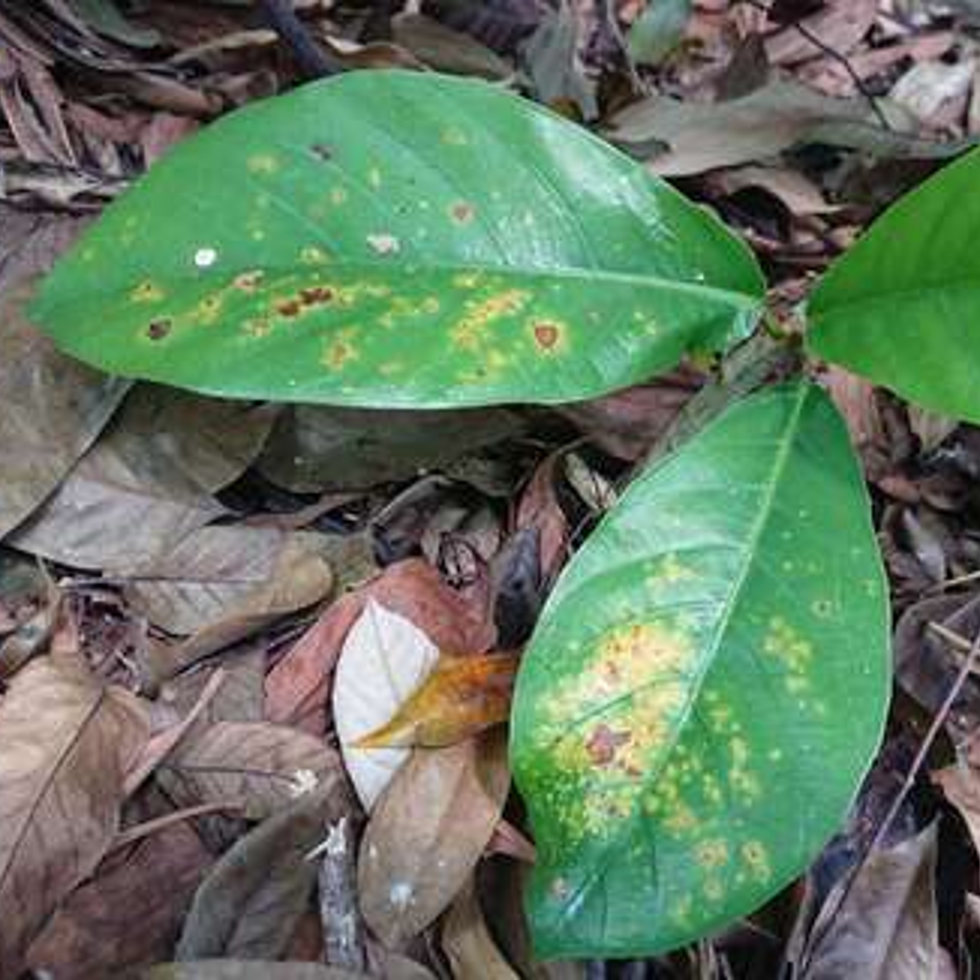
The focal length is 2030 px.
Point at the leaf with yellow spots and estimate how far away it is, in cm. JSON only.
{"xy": [398, 254], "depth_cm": 39.2}
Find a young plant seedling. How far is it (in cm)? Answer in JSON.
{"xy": [765, 497], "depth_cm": 39.1}
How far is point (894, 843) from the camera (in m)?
0.41
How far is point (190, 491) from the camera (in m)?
0.41
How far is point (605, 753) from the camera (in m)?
0.36
